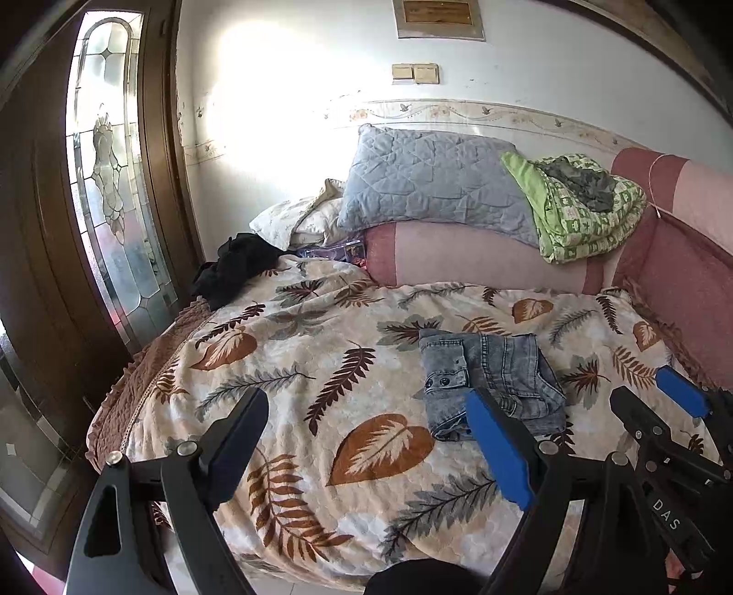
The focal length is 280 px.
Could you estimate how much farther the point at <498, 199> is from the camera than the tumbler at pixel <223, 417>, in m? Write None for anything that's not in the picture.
None

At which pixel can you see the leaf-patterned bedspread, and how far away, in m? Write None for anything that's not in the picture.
<298, 366>, 0.511 meters

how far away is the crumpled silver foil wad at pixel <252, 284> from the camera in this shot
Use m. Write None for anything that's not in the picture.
None

